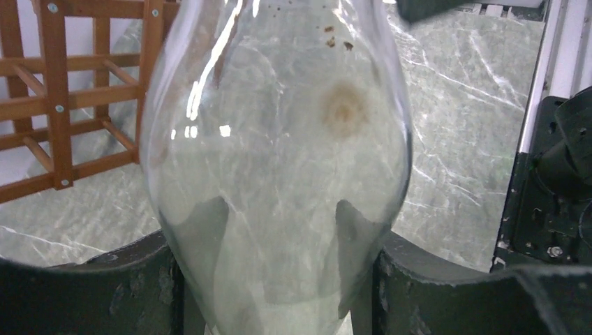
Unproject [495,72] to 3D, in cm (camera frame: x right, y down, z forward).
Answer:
(27.0, -13.0, 40.2)

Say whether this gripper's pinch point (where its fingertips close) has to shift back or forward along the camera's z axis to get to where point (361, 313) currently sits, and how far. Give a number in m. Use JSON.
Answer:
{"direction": "back", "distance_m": 0.056}

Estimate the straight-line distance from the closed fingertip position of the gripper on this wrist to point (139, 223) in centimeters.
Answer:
36.4

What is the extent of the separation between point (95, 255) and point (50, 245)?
87mm

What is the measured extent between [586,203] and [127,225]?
0.561m

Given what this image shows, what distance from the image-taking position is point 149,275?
0.226 feet

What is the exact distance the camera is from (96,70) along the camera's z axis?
44.9 cm

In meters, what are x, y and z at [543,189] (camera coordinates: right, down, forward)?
(0.273, 0.022, 0.327)

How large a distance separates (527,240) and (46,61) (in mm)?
530

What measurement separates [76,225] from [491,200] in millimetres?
575

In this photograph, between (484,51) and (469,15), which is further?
(469,15)

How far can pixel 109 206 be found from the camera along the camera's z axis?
1.496 ft

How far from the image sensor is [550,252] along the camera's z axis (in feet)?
1.010

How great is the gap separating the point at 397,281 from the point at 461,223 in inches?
13.09

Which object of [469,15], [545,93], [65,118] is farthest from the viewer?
[469,15]

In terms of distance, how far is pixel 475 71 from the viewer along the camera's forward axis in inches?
16.07

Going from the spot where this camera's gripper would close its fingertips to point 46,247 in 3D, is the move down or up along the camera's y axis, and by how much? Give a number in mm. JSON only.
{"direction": "down", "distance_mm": 101}

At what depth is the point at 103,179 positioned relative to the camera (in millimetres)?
477

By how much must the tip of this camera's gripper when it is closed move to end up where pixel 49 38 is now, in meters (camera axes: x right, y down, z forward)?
(-0.233, -0.144, 0.140)

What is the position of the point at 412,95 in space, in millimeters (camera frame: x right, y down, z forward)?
(162, -102, 415)

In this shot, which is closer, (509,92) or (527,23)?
(509,92)

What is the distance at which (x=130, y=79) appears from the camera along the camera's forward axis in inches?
16.44

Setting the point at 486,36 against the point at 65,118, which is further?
the point at 486,36

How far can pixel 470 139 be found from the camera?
37.6 centimetres

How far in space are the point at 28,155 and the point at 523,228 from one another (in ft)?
2.423

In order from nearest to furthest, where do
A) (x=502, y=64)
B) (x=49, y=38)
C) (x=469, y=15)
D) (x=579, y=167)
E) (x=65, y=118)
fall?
(x=579, y=167), (x=49, y=38), (x=65, y=118), (x=502, y=64), (x=469, y=15)

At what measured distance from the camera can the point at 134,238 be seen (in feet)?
1.402
